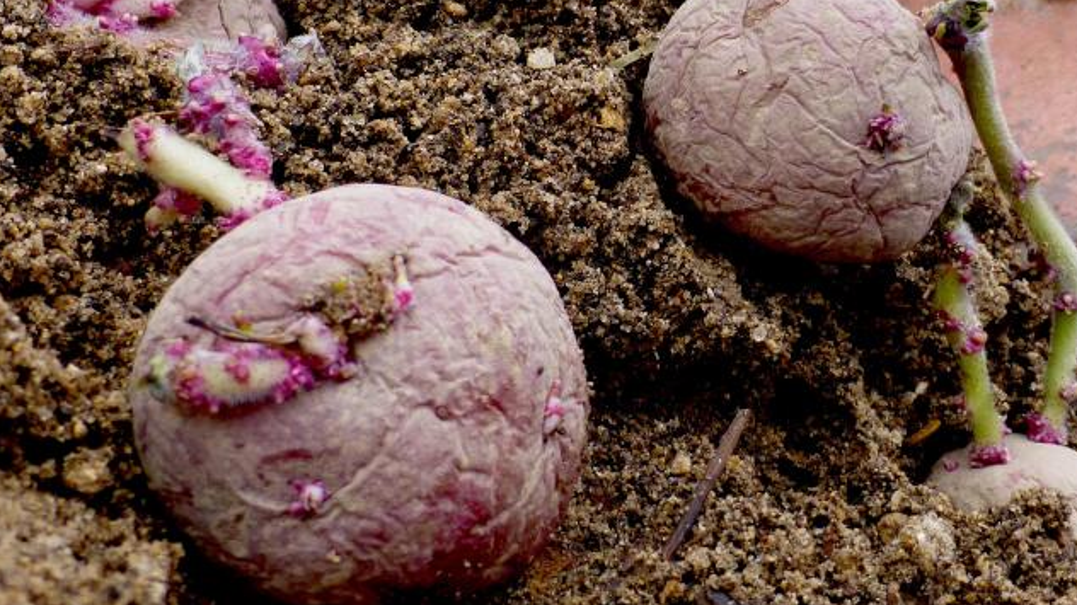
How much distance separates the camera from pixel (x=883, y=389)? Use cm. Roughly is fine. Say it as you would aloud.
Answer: Twenty-seven centimetres
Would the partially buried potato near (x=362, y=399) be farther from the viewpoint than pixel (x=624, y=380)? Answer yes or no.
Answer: No
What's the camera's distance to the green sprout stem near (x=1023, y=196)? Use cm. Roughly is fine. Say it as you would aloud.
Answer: Twenty-seven centimetres
